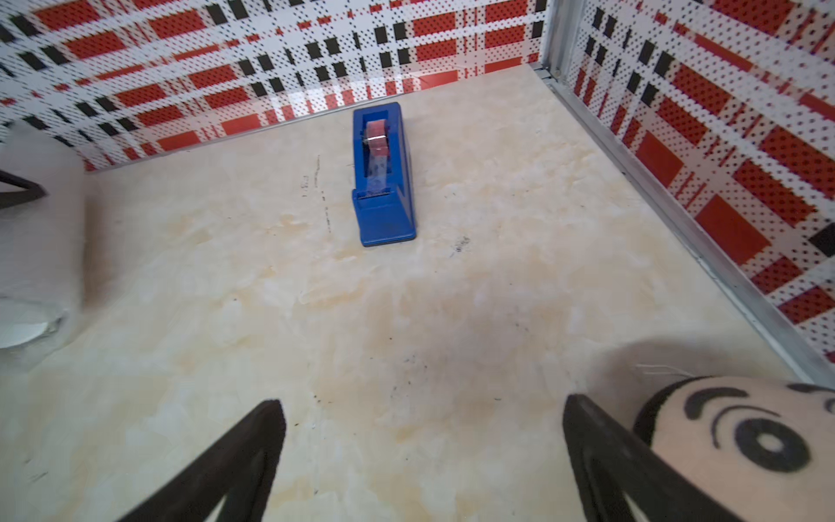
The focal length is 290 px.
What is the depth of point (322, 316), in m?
0.290
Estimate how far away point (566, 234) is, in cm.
30.7
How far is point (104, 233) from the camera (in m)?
0.404
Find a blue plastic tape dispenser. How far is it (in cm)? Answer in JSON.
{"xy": [384, 207], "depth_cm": 28.6}
